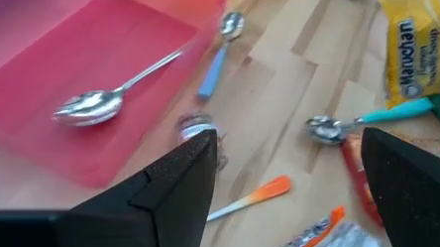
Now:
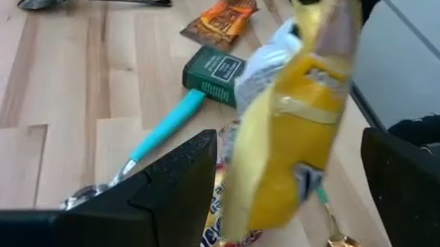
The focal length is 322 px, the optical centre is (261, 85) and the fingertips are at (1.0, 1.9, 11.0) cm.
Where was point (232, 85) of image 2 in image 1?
out of view
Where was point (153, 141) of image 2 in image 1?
[381, 116]
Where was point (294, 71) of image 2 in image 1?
out of view
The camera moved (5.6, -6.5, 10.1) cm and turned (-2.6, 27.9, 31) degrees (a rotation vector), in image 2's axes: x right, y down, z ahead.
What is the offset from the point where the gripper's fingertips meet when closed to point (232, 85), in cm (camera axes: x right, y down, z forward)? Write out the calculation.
Match in image 1: out of view, so can't triangulate
Depth ≈ 36.6 cm
Right of the camera = (x − centre x) × depth ÷ focal length = (232 − 261) × 36.6 ÷ 322 = -3.3 cm
Down from the camera = (y − centre y) × depth ÷ focal length = (85 − 85) × 36.6 ÷ 322 = 0.0 cm
Offset = (right, down, depth) − fingertips = (-3.3, 0.0, 36.6) − (1.0, 1.9, 11.0) = (-4.3, -1.9, 25.6) cm
Between the fingers? no
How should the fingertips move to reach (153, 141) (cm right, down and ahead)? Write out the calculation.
Match in image 1: (381, 116)
Lens distortion: small
With the camera's turn undone = (381, 116) rotated by (2.6, -27.9, -31) degrees = (221, 79)
Parallax in x = 221 − 153 = 68 px
Pixels from centre = 221 − 261 = -40 px
Depth = (focal length × move right − pixels from centre × move ahead) ÷ parallax = (322 × 5.6 − (-40) × 10.1) ÷ 68 = (1803.2 − (-404)) ÷ 68 = 2207.2 ÷ 68 = 32.5 cm
Right of the camera = (x − centre x) × depth ÷ focal length = (153 − 261) × 32.5 ÷ 322 = -10.9 cm
Down from the camera = (y − centre y) × depth ÷ focal length = (141 − 85) × 32.5 ÷ 322 = 5.7 cm
Offset = (right, down, depth) − fingertips = (-10.9, 5.7, 32.5) − (1.0, 1.9, 11.0) = (-11.9, 3.8, 21.5) cm
Between the fingers? no
